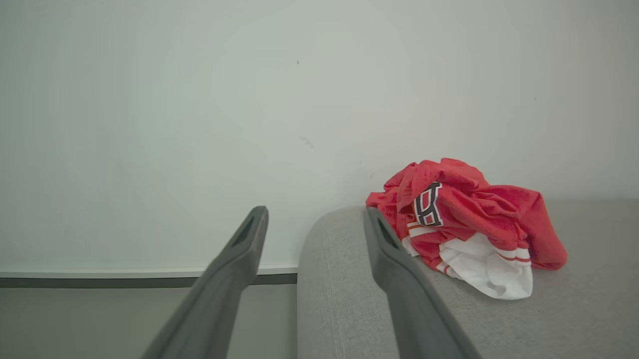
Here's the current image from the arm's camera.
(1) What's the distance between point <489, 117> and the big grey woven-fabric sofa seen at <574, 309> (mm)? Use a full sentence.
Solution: The actual distance between point <489, 117> and the big grey woven-fabric sofa seen at <574, 309> is close to 457 mm.
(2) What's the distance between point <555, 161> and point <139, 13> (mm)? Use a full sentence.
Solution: The actual distance between point <555, 161> and point <139, 13> is close to 993 mm.
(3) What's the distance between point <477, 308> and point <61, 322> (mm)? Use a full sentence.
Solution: The actual distance between point <477, 308> and point <61, 322> is close to 905 mm.
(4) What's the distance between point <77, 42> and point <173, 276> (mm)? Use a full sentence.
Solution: The actual distance between point <77, 42> and point <173, 276> is close to 573 mm.
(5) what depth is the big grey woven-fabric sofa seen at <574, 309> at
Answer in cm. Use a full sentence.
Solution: Relative to the camera, the big grey woven-fabric sofa seen at <574, 309> sits at a depth of 23.3 cm.
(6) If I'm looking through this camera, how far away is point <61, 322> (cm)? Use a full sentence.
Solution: The z-distance from the camera to point <61, 322> is 57.9 cm.
